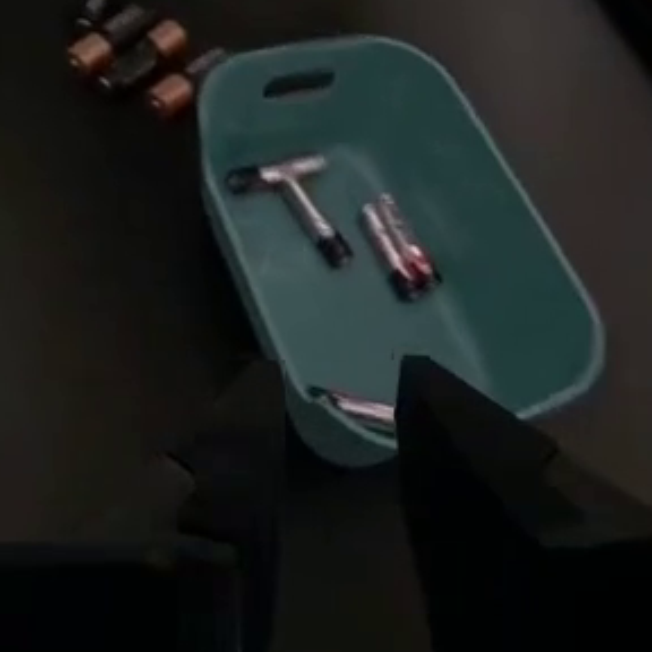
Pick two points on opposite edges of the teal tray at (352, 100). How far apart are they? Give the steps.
Physical size ~ 11.0 cm
Edge pixels: (240, 295), (516, 182)
Apparent size = sqrt((516 - 240)**2 + (295 - 182)**2) = 298 px
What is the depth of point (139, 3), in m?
0.358
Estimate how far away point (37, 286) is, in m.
0.277
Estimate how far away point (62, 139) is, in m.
0.311
